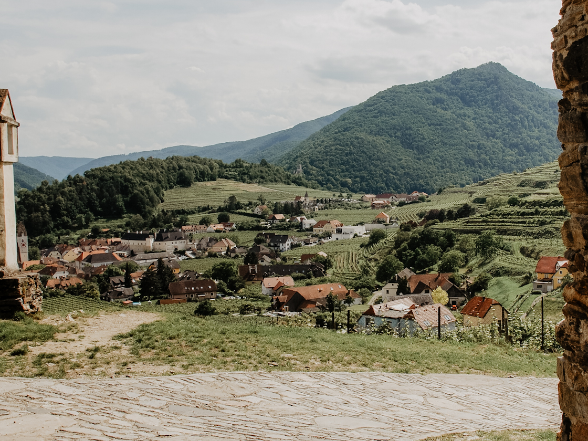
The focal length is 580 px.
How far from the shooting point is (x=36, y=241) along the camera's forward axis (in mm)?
83826

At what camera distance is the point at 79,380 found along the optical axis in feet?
27.6

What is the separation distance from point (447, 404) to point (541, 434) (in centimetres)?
164

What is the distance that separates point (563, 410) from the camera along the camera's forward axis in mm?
3210

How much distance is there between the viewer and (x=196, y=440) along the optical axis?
6.40 meters

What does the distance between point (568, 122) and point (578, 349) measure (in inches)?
48.9

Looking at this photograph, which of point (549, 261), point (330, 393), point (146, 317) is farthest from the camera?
point (549, 261)

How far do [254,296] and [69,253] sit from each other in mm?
36796

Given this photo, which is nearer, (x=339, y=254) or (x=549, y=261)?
(x=549, y=261)

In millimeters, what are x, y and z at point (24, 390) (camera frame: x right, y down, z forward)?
(-3247, 2093, 7792)

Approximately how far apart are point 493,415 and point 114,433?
4.64 m

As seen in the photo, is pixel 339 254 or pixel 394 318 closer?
pixel 394 318

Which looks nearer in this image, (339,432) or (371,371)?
(339,432)

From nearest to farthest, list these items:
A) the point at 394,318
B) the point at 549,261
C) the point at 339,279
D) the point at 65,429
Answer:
the point at 65,429
the point at 394,318
the point at 549,261
the point at 339,279

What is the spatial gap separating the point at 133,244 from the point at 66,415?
76.7 m

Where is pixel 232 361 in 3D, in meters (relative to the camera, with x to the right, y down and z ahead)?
(-0.92, 2.24, 9.56)

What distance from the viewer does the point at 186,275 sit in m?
53.6

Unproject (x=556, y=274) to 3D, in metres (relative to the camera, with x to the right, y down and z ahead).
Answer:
(14.85, 3.06, 31.34)

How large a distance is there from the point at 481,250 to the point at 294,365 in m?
45.6

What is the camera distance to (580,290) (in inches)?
117

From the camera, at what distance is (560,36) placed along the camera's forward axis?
3.06 metres

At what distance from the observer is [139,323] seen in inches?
464

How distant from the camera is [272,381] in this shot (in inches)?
339
